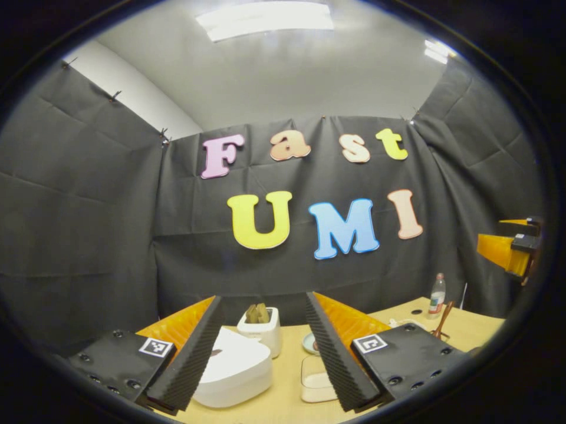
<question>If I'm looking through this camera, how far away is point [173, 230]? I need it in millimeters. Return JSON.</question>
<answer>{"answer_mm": 986}</answer>
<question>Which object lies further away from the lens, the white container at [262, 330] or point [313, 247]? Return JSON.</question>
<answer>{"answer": "point [313, 247]"}</answer>
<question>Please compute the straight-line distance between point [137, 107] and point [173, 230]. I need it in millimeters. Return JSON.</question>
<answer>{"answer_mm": 1789}</answer>
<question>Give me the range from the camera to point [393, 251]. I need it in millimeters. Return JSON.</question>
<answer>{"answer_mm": 809}</answer>
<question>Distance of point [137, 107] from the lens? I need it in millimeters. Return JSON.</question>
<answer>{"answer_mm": 1314}</answer>
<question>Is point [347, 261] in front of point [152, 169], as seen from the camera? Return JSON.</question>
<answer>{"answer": true}</answer>
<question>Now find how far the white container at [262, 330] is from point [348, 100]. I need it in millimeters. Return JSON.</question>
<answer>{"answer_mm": 2938}</answer>
